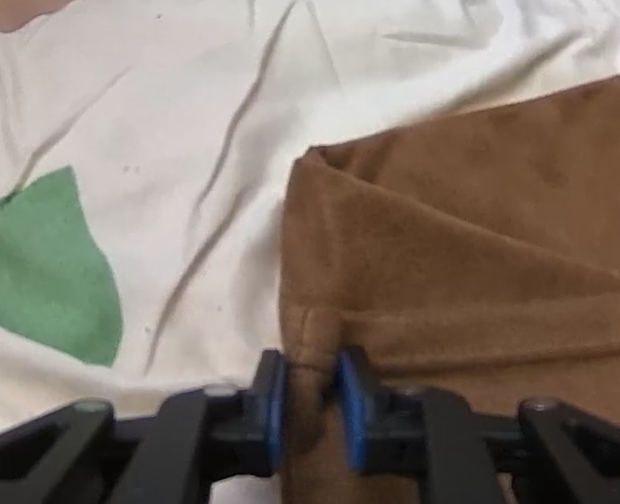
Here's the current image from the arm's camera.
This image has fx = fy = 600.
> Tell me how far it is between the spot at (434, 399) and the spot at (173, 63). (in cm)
17.6 centimetres
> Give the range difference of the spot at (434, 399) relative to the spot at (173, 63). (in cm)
-12.3 centimetres
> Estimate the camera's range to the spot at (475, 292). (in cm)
16.8 centimetres
